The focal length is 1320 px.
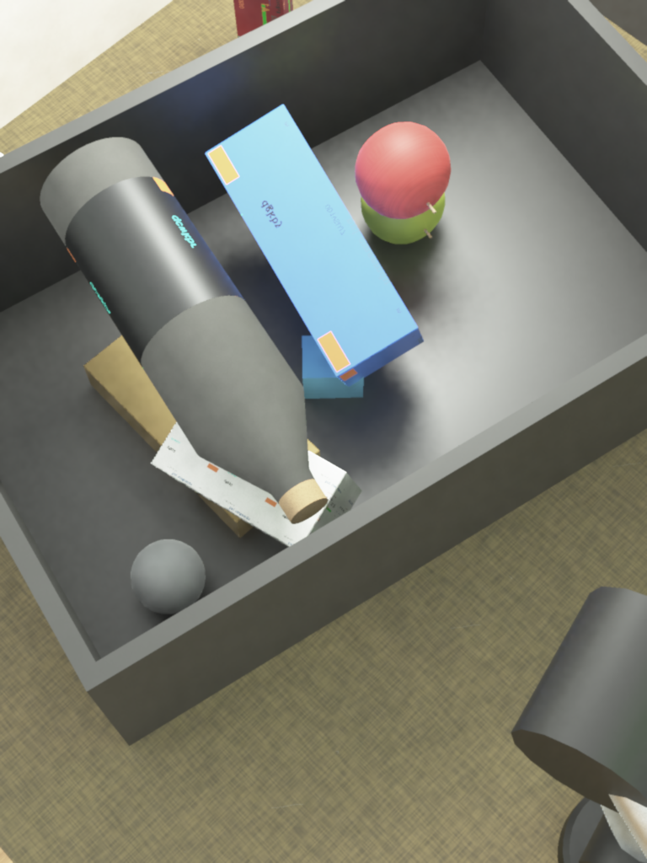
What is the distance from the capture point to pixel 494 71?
4.027 ft

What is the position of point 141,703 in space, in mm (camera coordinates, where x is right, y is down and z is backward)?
(-126, 188, -916)

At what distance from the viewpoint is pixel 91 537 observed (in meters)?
1.052

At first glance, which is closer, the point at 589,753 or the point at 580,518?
the point at 589,753

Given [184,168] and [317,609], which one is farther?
[184,168]

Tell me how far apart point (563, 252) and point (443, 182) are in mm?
162

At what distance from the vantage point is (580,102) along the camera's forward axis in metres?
1.120

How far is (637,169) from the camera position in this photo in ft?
3.587

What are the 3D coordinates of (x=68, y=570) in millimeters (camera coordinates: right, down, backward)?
(-201, 109, -1041)

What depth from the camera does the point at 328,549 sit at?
0.873 metres

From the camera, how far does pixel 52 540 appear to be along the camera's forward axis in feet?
3.449

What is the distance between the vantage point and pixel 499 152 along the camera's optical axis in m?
1.197

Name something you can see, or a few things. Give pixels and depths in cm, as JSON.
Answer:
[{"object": "box", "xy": [314, 247], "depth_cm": 101.6}, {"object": "ball", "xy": [168, 576], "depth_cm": 97.9}]

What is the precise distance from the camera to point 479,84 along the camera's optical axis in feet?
4.036

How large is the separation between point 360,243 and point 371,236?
0.512ft

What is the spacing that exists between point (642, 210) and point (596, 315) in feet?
0.318

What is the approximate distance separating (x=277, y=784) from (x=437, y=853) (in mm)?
126

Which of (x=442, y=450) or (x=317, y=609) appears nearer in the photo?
(x=317, y=609)
